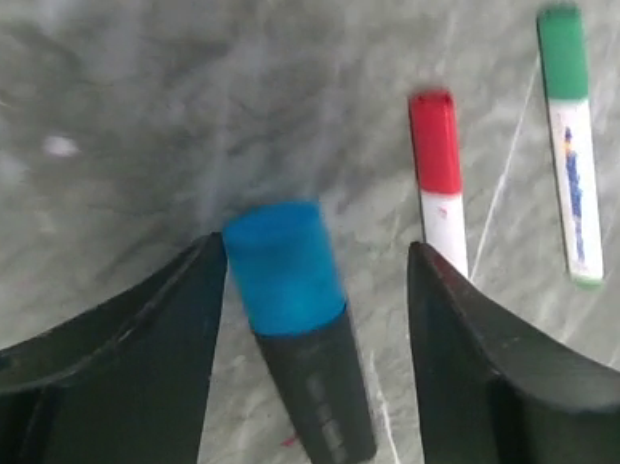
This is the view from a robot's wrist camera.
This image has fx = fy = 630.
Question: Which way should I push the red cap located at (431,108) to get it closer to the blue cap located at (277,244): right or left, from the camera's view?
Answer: left

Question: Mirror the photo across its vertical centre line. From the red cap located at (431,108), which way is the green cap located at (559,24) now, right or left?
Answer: left

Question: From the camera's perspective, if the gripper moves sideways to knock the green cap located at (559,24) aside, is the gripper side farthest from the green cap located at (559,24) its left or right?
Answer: left

